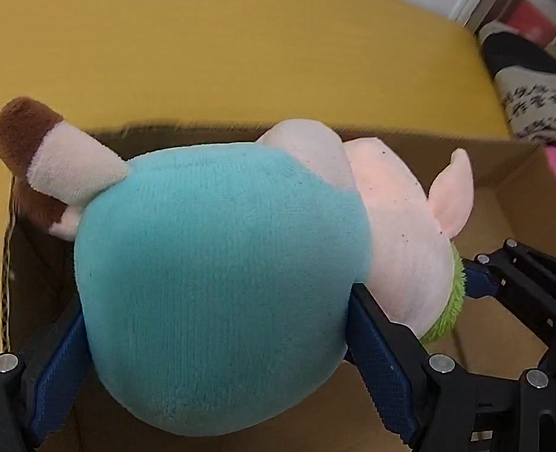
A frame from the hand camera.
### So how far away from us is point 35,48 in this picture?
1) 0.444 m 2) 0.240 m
2

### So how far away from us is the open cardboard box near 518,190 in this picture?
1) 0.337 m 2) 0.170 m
1

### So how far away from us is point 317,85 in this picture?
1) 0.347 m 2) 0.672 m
1

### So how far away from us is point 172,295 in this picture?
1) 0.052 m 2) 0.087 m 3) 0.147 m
2

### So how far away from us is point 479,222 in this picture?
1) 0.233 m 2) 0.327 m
2

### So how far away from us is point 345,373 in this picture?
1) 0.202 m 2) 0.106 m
1

